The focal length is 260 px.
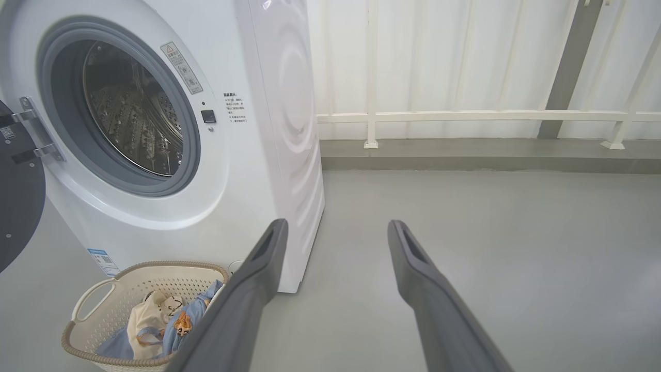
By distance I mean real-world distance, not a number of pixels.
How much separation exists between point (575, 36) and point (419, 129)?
0.72 meters

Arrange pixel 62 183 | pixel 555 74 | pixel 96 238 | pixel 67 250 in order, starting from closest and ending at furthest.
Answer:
1. pixel 62 183
2. pixel 96 238
3. pixel 67 250
4. pixel 555 74

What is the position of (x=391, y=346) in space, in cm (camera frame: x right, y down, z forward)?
(13.3, 30.5, 54.6)

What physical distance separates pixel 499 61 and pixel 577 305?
3.380 ft

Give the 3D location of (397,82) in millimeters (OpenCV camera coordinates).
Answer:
(331, -608, 1242)

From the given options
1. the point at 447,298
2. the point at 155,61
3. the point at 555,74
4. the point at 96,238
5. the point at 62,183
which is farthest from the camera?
the point at 555,74

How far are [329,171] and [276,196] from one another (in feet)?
2.75

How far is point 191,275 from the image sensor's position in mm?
619

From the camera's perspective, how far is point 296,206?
2.091 feet

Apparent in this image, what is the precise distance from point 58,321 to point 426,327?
3.293 ft

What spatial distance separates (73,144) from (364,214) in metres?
0.83

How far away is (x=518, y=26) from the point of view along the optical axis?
0.99 metres

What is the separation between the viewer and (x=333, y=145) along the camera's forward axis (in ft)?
4.69

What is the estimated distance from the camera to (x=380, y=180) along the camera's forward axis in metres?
1.21

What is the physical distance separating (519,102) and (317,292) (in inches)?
50.12

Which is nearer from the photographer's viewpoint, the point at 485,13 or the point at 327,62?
the point at 485,13

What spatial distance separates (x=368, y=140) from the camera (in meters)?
1.35

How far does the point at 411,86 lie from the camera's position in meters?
1.24

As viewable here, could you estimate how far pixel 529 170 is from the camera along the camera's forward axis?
1163 millimetres

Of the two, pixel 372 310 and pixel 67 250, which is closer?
pixel 372 310

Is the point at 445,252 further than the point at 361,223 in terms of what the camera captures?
No

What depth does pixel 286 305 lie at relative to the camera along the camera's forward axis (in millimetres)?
655

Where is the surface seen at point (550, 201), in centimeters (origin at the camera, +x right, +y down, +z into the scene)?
(84.1, -1.7, 94.6)
